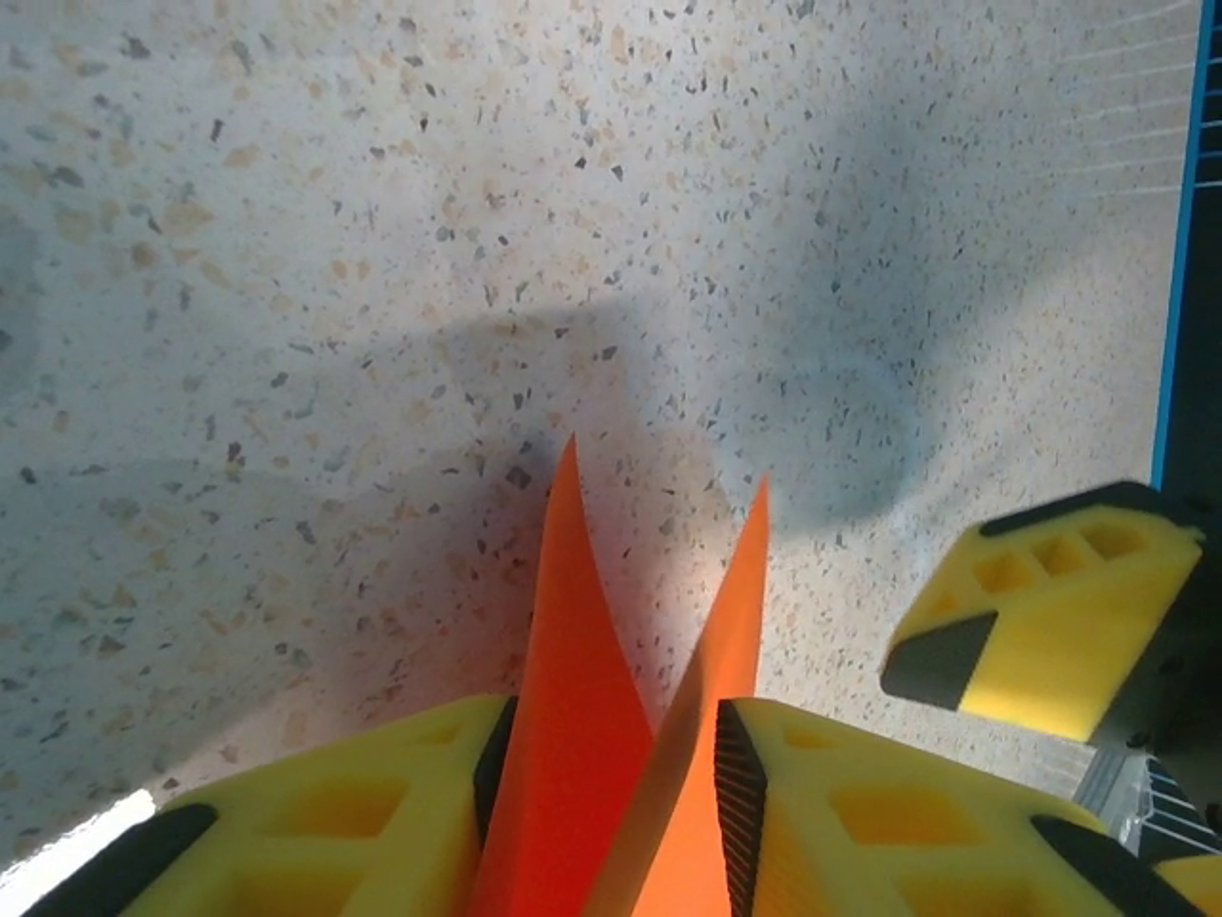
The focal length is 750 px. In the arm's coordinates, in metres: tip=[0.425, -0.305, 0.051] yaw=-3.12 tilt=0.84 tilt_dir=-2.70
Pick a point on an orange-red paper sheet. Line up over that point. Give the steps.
Orange-red paper sheet: pixel (592, 759)
Spot straight below the gripper: (455, 644)
Offset right in the picture ≈ 0.019 m
Offset up in the picture ≈ -0.022 m
Picture right, in the arm's axes = (cos(yaw), sin(yaw)) = (cos(-3.12), sin(-3.12)) = (-1.000, -0.022)
Picture up, in the arm's axes = (-sin(yaw), cos(yaw)) = (0.022, -1.000)
Move = offset right × picture right + offset up × picture up = 0.019 × (-1.000, -0.022) + (-0.022) × (0.022, -1.000) = (-0.019, 0.022) m
Goal = tip + move = (0.425, -0.305) + (-0.019, 0.022) = (0.406, -0.283) m
Length of the move = √((-0.019)² + 0.022²) = 0.029 m
Lined up already (within 0.02 m)? 0.029 ≥ 0.02, so no
